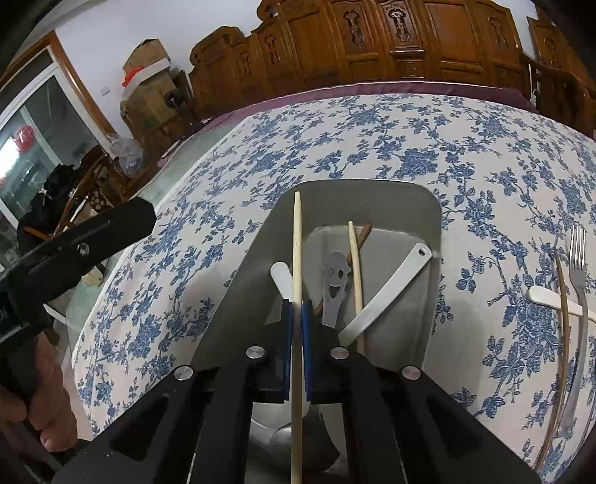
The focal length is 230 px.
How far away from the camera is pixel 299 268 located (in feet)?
0.468

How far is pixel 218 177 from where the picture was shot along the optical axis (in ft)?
1.271

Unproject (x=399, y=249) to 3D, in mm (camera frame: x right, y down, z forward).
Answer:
(83, -1, 172)

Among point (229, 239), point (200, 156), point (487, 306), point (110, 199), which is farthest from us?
point (110, 199)

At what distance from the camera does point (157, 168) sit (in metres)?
1.386

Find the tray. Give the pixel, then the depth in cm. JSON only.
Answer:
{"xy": [373, 194], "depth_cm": 16.4}

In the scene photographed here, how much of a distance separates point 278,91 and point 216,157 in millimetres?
961

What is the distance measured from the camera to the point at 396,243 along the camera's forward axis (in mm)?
177

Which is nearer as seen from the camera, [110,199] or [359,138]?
[359,138]

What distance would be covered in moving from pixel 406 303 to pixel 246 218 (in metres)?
0.202

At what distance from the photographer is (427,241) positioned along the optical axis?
0.527 feet

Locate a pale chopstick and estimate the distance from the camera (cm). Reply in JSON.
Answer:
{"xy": [297, 238], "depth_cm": 15.4}

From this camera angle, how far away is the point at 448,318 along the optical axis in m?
0.128

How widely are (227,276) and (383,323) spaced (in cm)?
15.5

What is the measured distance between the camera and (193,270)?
25.5 centimetres

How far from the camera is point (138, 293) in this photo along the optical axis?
276 millimetres

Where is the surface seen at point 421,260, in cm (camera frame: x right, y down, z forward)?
(8.8, 0.7, 14.6)

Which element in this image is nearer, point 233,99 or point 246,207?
point 246,207

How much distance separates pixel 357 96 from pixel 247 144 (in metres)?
0.269
